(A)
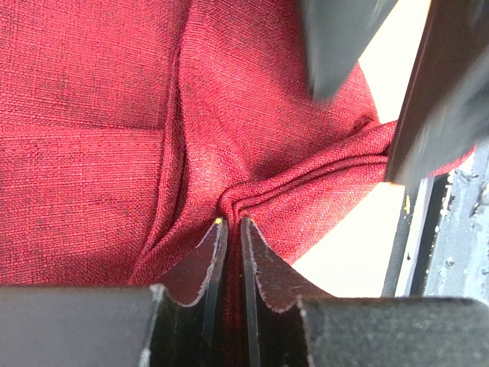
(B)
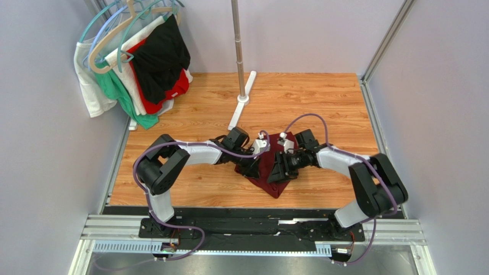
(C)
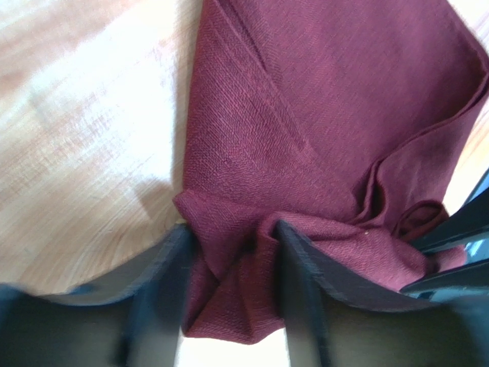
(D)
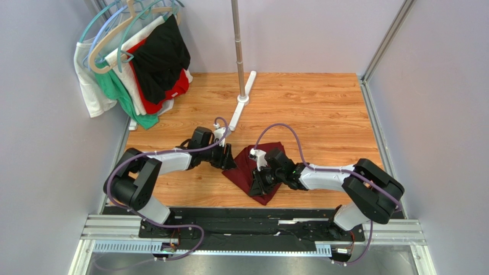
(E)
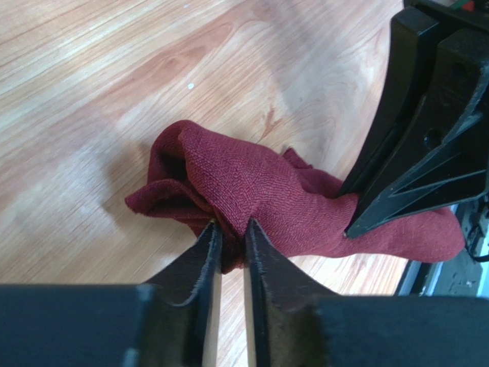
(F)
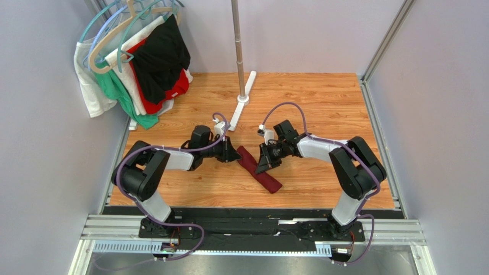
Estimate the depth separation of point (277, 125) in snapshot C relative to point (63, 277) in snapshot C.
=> Roughly 37 mm farther from the camera.
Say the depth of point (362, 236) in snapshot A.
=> Maybe 199 mm.
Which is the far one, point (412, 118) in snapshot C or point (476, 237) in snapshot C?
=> Point (412, 118) in snapshot C sits farther back.
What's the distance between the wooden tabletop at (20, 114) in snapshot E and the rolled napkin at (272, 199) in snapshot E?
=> roughly 109 mm
